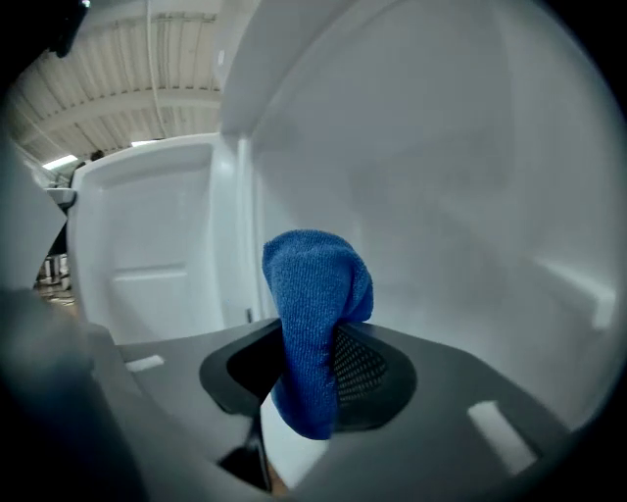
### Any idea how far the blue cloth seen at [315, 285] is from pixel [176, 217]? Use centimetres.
23.5 centimetres

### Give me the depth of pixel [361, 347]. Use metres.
0.061 metres

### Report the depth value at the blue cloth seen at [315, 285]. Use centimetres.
8.1 centimetres

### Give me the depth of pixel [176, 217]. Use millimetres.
177 millimetres

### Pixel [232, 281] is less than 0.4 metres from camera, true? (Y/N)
Y

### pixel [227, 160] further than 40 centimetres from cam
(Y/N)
N

